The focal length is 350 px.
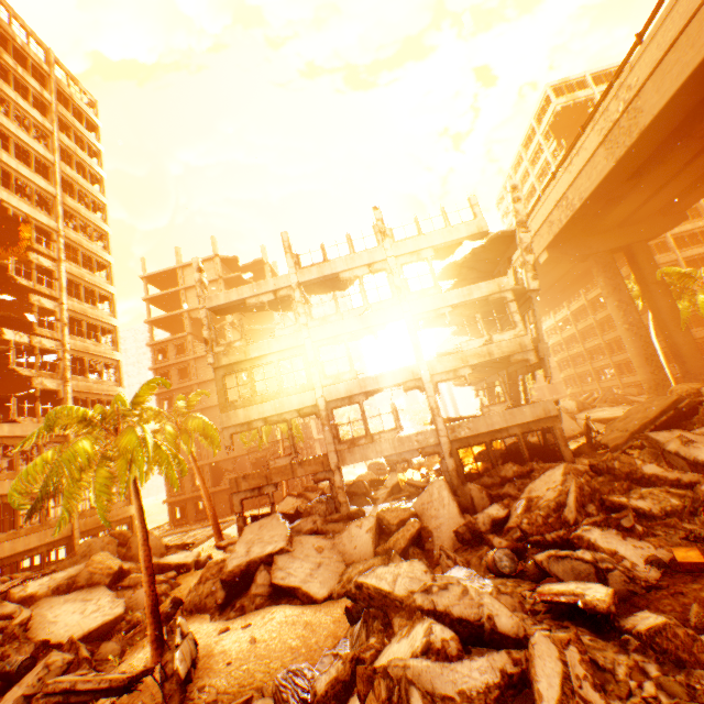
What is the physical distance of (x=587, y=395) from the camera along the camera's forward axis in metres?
41.5

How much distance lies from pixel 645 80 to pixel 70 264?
36930 millimetres

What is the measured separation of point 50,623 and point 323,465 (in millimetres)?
11454

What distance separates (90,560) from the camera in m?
15.7

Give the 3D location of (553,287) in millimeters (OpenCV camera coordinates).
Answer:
(23923, -7627, 41719)

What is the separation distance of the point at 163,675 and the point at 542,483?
11461mm

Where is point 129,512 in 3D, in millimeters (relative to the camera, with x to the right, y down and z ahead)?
(-16295, 11708, 25750)

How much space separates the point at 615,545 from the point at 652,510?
6.49 ft

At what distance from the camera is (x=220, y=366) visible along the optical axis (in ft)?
57.8

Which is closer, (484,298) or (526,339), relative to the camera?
(526,339)

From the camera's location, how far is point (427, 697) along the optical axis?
3936mm

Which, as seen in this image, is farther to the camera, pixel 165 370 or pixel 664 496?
pixel 165 370

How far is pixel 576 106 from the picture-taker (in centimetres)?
4688

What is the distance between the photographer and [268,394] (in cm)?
1706

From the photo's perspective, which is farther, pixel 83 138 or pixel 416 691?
pixel 83 138

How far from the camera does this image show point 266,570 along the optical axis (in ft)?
40.1

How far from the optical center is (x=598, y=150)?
20609mm

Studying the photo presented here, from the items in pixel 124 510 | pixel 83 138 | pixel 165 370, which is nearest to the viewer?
pixel 124 510

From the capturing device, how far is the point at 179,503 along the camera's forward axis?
3916 cm

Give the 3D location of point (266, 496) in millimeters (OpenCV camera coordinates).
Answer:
(-9960, 16900, 41125)

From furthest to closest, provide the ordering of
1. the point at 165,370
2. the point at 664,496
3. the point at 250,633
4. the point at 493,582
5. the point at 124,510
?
the point at 165,370, the point at 124,510, the point at 250,633, the point at 664,496, the point at 493,582

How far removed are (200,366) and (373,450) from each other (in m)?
32.9

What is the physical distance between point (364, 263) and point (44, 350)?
22.3 metres
